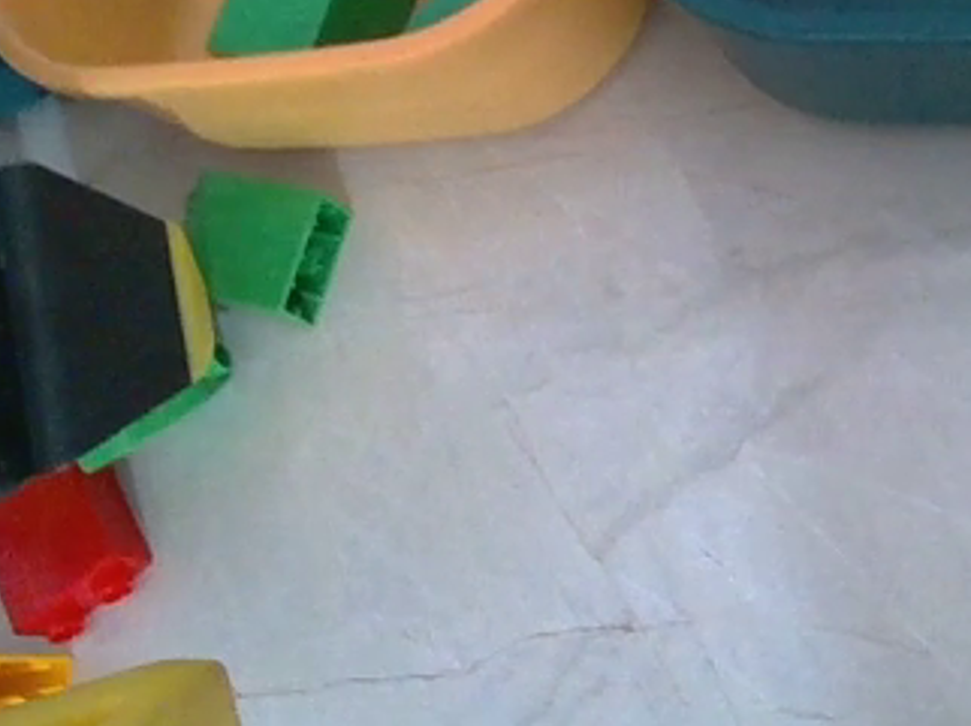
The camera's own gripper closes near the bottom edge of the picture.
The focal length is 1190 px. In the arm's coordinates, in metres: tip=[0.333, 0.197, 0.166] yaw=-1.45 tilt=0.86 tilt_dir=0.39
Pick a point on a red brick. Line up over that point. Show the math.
Red brick: pixel (55, 555)
Spot straight below the gripper: (864, 714)
Offset right in the picture ≈ -0.187 m
Offset up in the picture ≈ 0.036 m
Picture right, in the arm's axes = (cos(yaw), sin(yaw)) = (cos(-1.45), sin(-1.45)) = (0.121, -0.993)
Picture up, in the arm's axes = (-sin(yaw), cos(yaw)) = (0.993, 0.121)
Move = offset right × picture right + offset up × picture up = -0.187 × (0.121, -0.993) + 0.036 × (0.993, 0.121) = (0.013, 0.190) m
Goal = tip + move = (0.333, 0.197) + (0.013, 0.190) = (0.346, 0.387) m
Distance to move = √(0.013² + 0.190²) = 0.190 m
Lined up before the move (within 0.02 m)? 0.190 ≥ 0.02, so no
